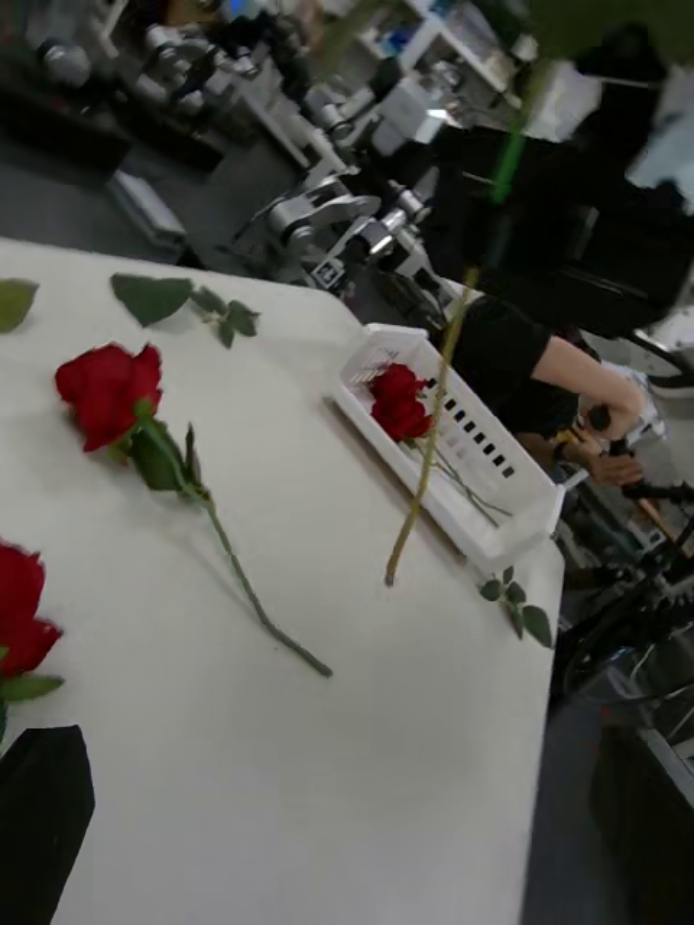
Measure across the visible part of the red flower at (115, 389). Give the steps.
Real size ≈ 7.1 cm
Edge pixels: (74, 408), (160, 370)
Size in pixels = √((160 - 74)² + (408 - 370)²) = 94 px
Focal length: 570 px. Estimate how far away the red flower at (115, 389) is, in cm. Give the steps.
Depth = focal length × real size / size in pixels = 570 × 7.1 / 94 = 43.1 cm
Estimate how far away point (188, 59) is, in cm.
335.2
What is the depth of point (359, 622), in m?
0.519
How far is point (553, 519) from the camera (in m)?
0.759
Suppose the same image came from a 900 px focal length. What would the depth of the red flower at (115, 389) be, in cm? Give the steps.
Depth = focal length × real size / size in pixels = 900 × 7.1 / 94 = 68.0 cm
